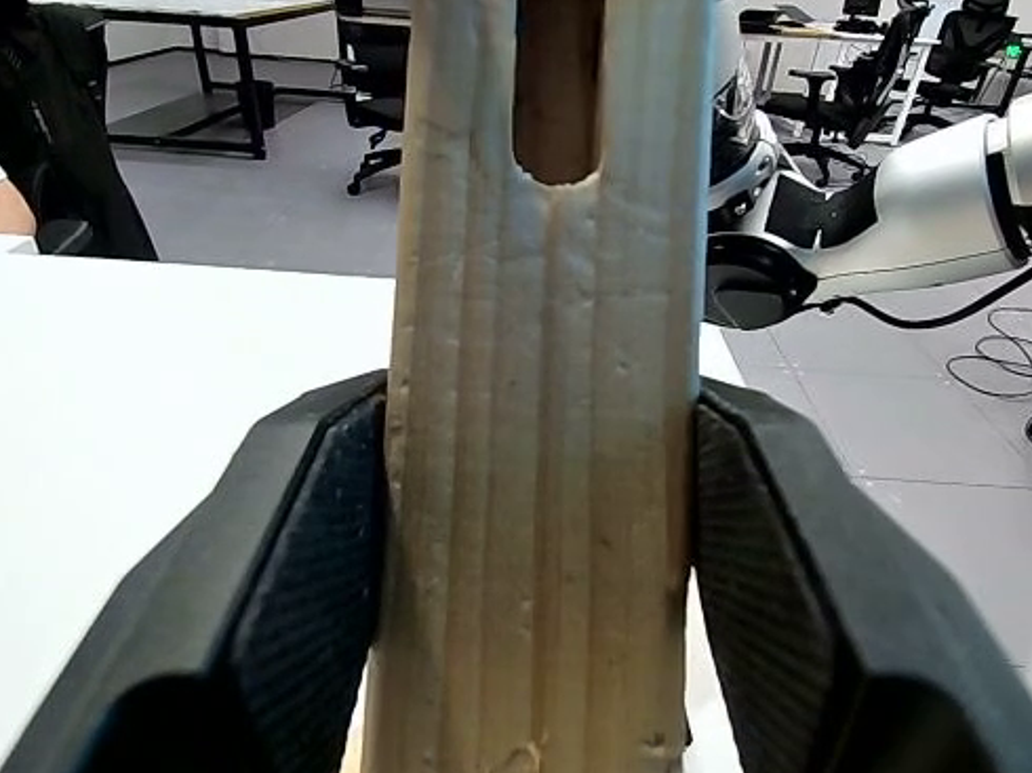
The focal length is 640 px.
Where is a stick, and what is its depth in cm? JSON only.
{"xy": [527, 677], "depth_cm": 8.0}
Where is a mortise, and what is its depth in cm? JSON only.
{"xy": [561, 3], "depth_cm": 9.1}
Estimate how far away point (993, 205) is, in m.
0.29
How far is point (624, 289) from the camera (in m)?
0.08
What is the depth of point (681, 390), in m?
0.08
